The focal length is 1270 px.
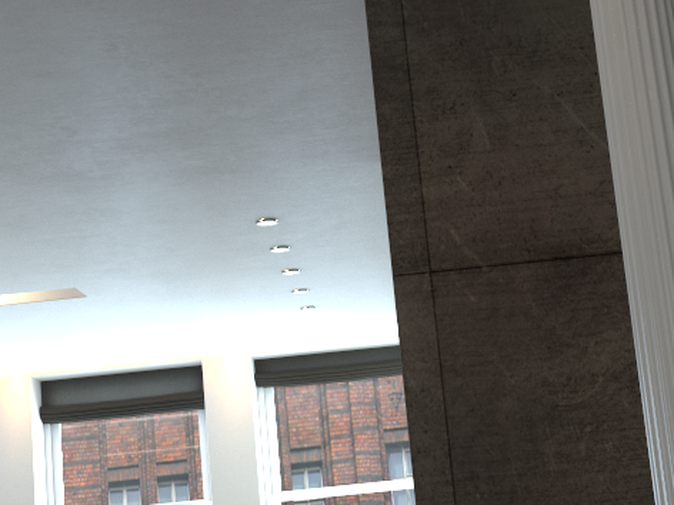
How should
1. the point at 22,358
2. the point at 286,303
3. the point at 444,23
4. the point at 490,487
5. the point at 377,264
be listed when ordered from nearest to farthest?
1. the point at 490,487
2. the point at 444,23
3. the point at 377,264
4. the point at 286,303
5. the point at 22,358

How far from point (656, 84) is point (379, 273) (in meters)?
5.73

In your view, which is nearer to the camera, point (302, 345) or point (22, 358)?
point (22, 358)

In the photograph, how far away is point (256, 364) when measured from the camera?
1086cm

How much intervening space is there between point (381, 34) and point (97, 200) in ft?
8.52

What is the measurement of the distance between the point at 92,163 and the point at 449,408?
2511mm

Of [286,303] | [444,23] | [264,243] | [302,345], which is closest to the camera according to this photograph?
[444,23]

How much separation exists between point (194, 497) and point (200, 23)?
7247 millimetres

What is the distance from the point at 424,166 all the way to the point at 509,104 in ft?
0.97

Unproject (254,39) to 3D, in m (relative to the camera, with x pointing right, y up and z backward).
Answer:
(-0.27, 0.71, -4.23)

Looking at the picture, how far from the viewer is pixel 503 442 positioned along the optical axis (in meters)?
3.33

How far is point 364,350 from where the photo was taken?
10817 mm

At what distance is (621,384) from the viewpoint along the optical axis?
3.35 meters

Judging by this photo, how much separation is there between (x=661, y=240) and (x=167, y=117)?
3.02 metres

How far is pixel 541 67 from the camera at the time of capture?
356 centimetres

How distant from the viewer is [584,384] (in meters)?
3.35

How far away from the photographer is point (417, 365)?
11.1 feet

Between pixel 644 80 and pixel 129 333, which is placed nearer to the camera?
pixel 644 80

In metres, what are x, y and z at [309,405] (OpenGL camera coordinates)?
(-0.24, -1.32, -10.82)

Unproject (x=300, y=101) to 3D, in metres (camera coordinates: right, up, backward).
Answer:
(-0.14, 0.57, -4.85)

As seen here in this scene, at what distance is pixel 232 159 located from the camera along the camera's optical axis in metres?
5.45

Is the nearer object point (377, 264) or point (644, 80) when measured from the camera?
point (644, 80)

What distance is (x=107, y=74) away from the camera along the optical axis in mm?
4428
